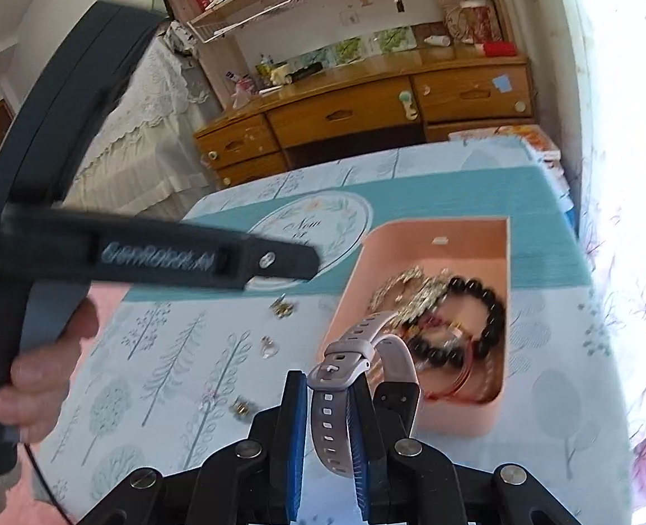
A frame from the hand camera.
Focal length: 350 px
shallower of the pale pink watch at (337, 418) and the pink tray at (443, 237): pale pink watch
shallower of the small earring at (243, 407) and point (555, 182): small earring at (243, 407)
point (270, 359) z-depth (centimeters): 30.1
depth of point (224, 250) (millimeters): 113
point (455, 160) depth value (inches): 18.1
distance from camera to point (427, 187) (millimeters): 430
